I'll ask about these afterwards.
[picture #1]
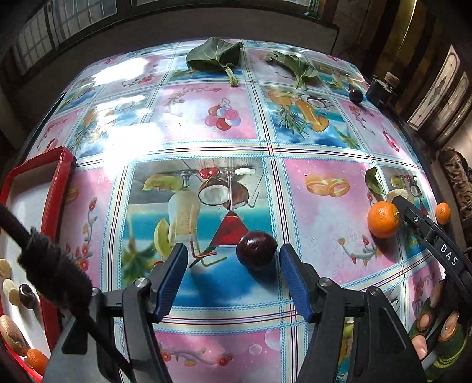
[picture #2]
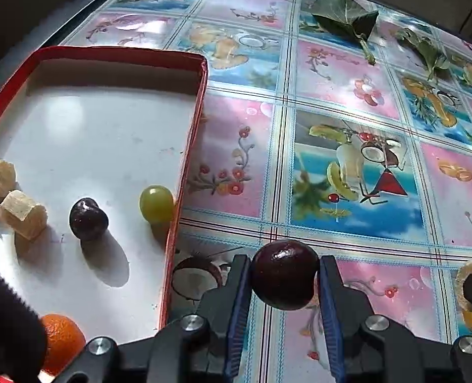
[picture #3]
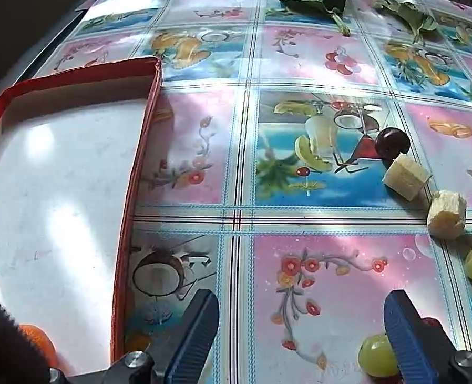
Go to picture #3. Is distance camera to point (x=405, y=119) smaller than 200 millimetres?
No.
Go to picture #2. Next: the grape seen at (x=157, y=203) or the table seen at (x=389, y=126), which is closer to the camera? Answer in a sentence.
The grape is closer.
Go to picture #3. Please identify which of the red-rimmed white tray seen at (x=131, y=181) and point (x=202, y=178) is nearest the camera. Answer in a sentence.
I'd say the red-rimmed white tray seen at (x=131, y=181).
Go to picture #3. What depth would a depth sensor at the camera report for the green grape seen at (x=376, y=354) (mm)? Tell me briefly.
Close to 139 millimetres.
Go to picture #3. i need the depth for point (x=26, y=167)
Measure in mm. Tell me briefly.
Estimated at 256 millimetres.
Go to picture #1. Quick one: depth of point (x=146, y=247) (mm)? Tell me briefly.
129 millimetres or so.
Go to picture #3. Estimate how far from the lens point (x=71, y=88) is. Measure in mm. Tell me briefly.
Depth: 303 millimetres.
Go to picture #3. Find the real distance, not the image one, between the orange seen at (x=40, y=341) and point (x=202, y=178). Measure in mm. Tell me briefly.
Looks like 158 millimetres.
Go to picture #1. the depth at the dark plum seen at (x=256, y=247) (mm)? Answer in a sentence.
The depth is 113 millimetres.
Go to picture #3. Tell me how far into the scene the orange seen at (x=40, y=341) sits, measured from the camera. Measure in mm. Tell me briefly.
Looks like 145 millimetres.
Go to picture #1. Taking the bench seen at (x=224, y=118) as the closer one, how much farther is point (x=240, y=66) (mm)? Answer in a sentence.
The gap is 75 millimetres.
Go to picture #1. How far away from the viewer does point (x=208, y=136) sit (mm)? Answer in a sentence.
I'd say 181 millimetres.
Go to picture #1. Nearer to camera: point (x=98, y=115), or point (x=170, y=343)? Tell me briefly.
Closer: point (x=170, y=343)
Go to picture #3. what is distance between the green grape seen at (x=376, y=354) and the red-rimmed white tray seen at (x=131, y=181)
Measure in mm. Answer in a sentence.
That's roughly 173 millimetres.
